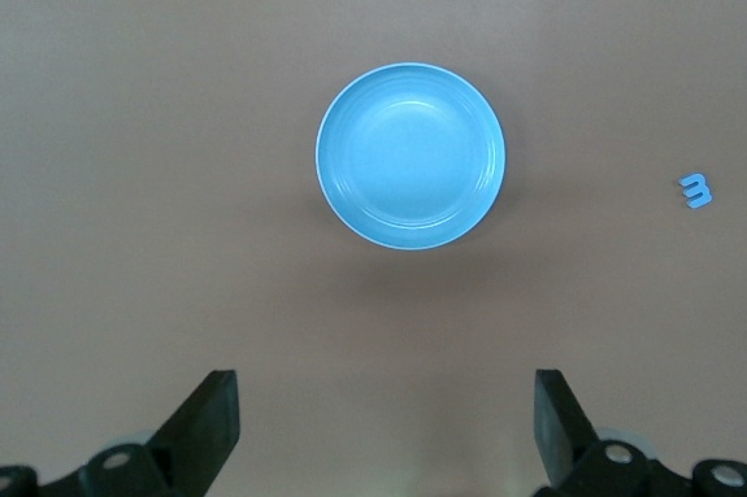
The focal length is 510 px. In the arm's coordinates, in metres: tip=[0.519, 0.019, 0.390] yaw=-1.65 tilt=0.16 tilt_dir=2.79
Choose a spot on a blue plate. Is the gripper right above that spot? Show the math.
Blue plate: pixel (411, 145)
Where the gripper would land: (426, 160)
Error right in the image: about -0.016 m
Error up in the image: about 0.016 m
Image right, in the arm's axes = (cos(yaw), sin(yaw)) = (cos(-1.65), sin(-1.65)) = (-0.079, -0.997)
Image up, in the arm's axes = (-sin(yaw), cos(yaw)) = (0.997, -0.079)
Move = error right * image right + error up * image up = -0.016 * (-0.079, -0.997) + 0.016 * (0.997, -0.079) = (0.017, 0.015) m
New position = tip + move = (0.519, 0.019) + (0.017, 0.015) = (0.536, 0.034) m
Length of the move = sqrt(0.017^2 + 0.015^2) = 0.023 m
Lined up (within 0.02 m)? 0.023 >= 0.02, so no
